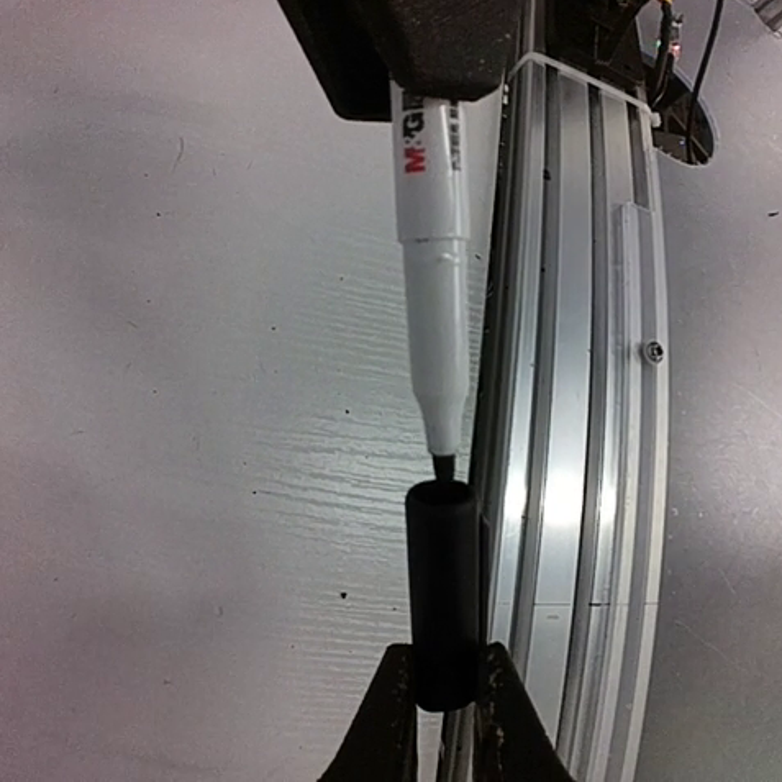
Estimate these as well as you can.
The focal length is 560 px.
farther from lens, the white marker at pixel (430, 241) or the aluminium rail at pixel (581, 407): aluminium rail
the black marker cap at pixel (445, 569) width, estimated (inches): 0.4
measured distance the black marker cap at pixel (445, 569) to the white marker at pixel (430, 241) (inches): 1.8
